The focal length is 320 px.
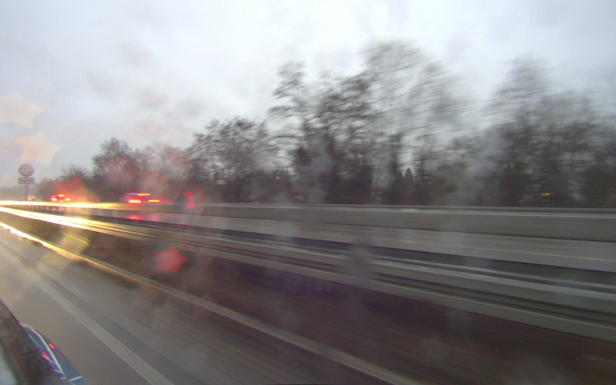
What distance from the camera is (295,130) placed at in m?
31.1

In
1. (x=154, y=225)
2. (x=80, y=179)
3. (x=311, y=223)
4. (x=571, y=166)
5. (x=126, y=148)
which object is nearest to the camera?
(x=311, y=223)

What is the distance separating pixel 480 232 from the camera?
111 inches

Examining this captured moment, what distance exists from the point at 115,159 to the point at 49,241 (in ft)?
161

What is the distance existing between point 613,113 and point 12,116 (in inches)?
1219

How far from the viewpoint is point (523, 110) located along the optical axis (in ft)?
60.6

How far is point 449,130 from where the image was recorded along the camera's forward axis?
59.1 feet

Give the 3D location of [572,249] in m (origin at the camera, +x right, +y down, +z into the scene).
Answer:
(2.05, 0.43, 2.43)

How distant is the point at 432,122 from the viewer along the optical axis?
71.6 feet

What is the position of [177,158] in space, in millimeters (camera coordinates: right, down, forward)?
(-15858, -4044, 40384)

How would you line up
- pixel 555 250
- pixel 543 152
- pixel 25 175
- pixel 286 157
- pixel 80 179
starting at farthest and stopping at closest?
pixel 80 179, pixel 286 157, pixel 25 175, pixel 543 152, pixel 555 250

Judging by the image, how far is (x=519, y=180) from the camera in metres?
16.9

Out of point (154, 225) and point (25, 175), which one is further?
point (25, 175)

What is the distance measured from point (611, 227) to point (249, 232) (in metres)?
10.5

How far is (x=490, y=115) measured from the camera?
19.4 metres

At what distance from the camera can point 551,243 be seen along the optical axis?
96.7 inches

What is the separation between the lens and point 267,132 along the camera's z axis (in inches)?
1159

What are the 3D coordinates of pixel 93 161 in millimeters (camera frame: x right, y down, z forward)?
(-39539, -5383, 60259)

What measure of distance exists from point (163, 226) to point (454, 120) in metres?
16.4

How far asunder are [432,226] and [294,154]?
85.6 feet

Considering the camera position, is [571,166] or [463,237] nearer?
[463,237]

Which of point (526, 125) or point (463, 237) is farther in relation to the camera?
point (526, 125)

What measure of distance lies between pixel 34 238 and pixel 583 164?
22.9 m
